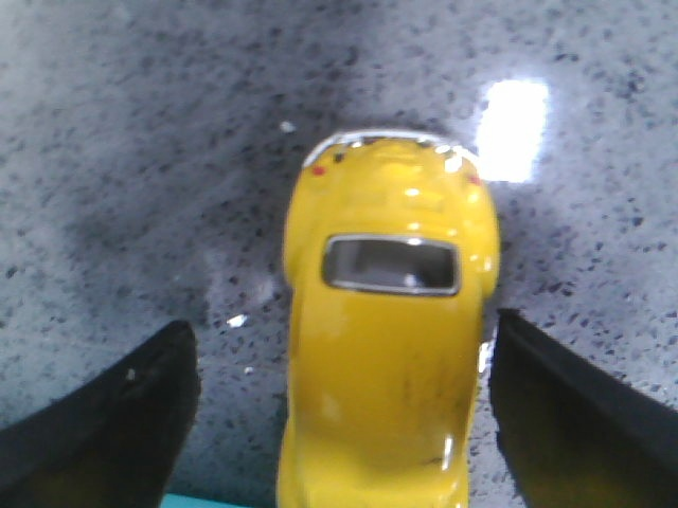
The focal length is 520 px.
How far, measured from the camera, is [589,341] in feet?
0.413

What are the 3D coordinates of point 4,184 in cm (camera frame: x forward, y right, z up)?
(12.7, -8.1, 1.2)

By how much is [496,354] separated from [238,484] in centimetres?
8.6

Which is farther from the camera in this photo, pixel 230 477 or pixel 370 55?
pixel 230 477

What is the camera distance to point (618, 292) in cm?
12.1

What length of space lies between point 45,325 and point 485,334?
0.370 feet

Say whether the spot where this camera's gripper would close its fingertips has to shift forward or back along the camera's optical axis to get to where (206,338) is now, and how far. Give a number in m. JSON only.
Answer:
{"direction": "forward", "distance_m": 0.019}

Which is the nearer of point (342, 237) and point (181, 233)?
point (342, 237)

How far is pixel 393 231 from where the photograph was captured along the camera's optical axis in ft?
0.308

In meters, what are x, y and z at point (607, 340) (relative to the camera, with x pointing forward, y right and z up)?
(0.125, 0.064, -0.026)

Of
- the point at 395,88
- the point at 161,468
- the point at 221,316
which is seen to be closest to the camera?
the point at 161,468

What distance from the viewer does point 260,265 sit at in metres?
0.128

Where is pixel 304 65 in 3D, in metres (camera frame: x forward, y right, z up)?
(0.112, -0.008, 0.036)

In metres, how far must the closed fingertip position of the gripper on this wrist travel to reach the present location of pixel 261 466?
0.048

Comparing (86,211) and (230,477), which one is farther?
(230,477)

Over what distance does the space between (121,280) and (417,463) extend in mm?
83

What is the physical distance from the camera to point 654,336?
0.124 m

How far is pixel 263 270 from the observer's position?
5.05 inches

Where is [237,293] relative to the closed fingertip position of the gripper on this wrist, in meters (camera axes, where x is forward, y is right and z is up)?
(0.014, -0.025, 0.018)

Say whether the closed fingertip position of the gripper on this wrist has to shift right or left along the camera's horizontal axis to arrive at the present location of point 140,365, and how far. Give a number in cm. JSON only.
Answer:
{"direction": "left", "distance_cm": 3.3}

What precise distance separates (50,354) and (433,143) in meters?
0.114

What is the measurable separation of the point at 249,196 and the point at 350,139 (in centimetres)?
2.9

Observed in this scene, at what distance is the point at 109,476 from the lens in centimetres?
7.0

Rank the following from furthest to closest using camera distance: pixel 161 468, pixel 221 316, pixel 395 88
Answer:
pixel 221 316 > pixel 395 88 > pixel 161 468

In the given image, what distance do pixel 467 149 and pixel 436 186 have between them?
21 mm

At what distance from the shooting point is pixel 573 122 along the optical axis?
111 mm

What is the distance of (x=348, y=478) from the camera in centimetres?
10.0
